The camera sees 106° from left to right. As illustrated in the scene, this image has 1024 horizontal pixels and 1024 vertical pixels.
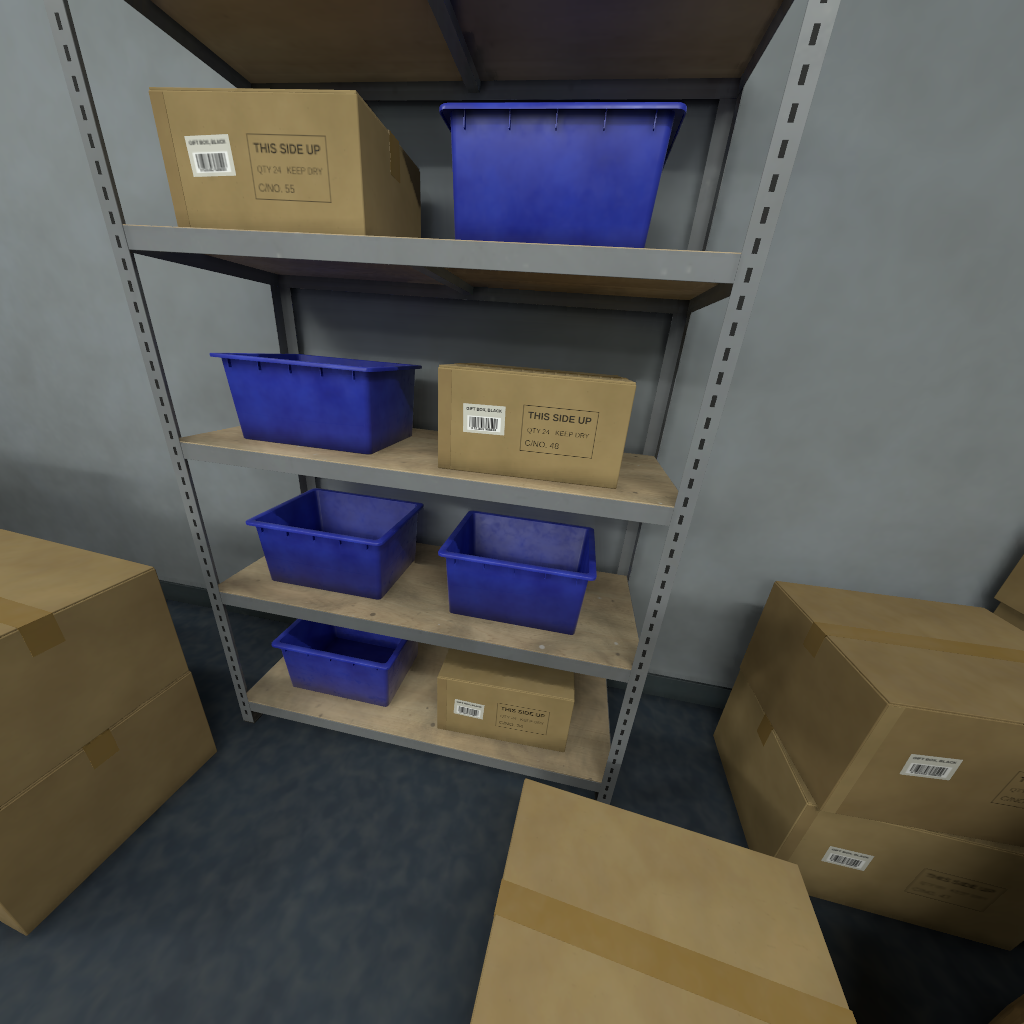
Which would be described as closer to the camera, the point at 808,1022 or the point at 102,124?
the point at 808,1022

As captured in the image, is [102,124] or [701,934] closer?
[701,934]

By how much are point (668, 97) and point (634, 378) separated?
598 mm

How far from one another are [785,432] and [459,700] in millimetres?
1224

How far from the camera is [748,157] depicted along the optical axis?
0.884 meters

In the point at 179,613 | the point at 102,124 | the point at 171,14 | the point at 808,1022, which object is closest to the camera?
the point at 808,1022

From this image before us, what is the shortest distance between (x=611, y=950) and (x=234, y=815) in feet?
3.284

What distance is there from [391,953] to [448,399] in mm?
1189

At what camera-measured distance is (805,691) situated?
3.014 feet

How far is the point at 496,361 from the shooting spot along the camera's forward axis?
114.9 cm

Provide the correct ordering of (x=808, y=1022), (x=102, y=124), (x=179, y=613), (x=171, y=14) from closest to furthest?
(x=808, y=1022) < (x=171, y=14) < (x=102, y=124) < (x=179, y=613)

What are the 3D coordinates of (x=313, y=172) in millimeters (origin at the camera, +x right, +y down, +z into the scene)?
(-365, -624, 697)

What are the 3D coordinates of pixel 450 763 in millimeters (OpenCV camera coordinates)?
(-193, 791, 1193)

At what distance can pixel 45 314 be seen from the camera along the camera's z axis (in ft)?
4.462

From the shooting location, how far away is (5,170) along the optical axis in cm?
119.6

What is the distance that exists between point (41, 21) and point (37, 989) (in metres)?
2.304

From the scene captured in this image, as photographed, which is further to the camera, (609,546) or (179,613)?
(179,613)

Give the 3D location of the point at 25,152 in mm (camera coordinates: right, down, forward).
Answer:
(-1494, -1104, 1165)

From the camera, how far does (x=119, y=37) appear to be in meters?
1.013

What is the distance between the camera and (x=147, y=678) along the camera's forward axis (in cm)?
94.1

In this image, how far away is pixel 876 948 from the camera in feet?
2.884

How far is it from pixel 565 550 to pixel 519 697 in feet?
1.476

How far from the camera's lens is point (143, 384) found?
4.580 feet
